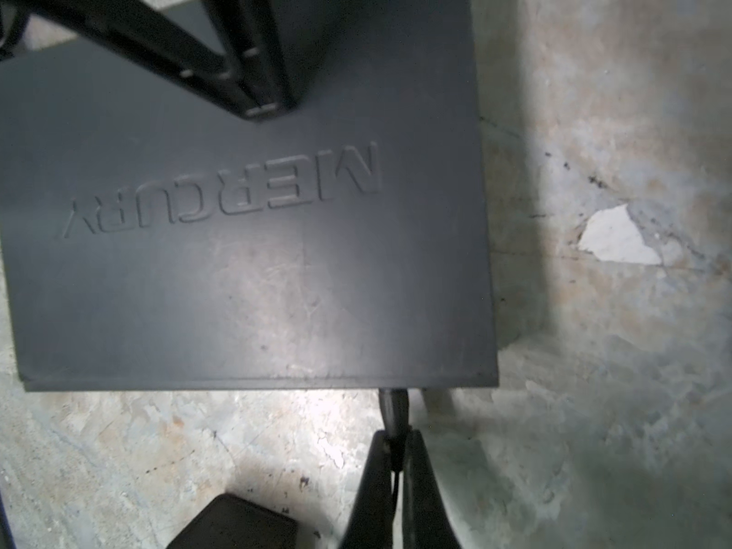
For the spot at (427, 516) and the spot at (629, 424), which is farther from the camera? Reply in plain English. For the spot at (427, 516) versus the spot at (629, 424), the deeper object is the spot at (629, 424).
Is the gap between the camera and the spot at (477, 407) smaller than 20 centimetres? yes
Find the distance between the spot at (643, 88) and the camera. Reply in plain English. The spot at (643, 88) lies at roughly 8 centimetres from the camera.
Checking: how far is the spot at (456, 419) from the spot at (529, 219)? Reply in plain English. Measured in 3D, the distance from the spot at (456, 419) to the spot at (529, 219) is 6 centimetres.
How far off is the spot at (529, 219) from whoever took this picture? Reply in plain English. The distance between the camera and the spot at (529, 219) comes out to 9 centimetres.
